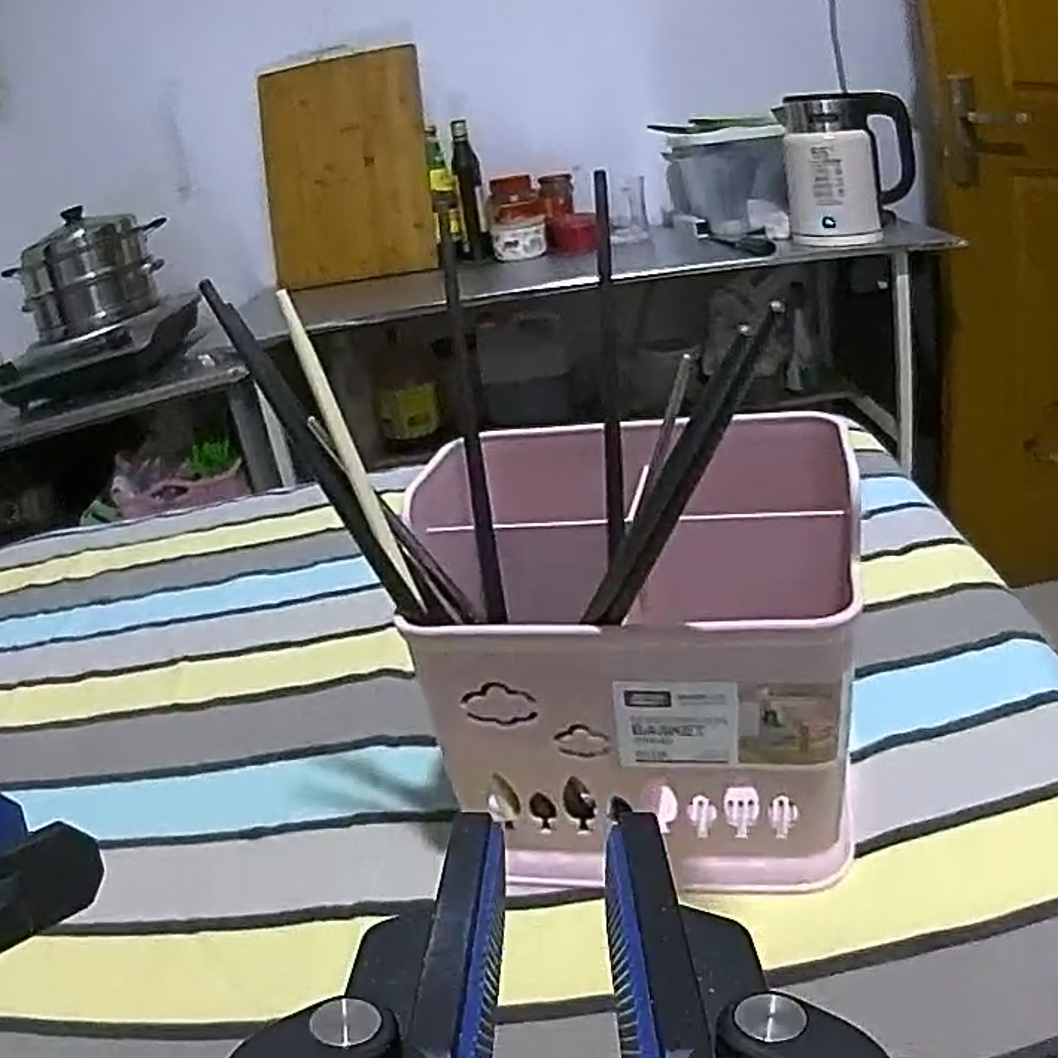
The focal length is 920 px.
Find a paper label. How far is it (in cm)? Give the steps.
Position in the image: (692, 724)
Opposite edges: (616, 723), (738, 723)
Apparent size = 738 - 616 = 122 px
Actual size ≈ 3.8 cm
Depth = focal length * actual size / apparent size = 920 * 3.8 / 122 = 28.7 cm
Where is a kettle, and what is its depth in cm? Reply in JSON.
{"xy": [838, 166], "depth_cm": 118.8}
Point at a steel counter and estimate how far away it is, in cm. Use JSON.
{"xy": [529, 276], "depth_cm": 136.1}
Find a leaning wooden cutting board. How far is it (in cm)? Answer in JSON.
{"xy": [346, 166], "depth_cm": 152.0}
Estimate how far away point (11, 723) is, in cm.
48.4
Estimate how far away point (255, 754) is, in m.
0.425
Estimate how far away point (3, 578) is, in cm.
68.7
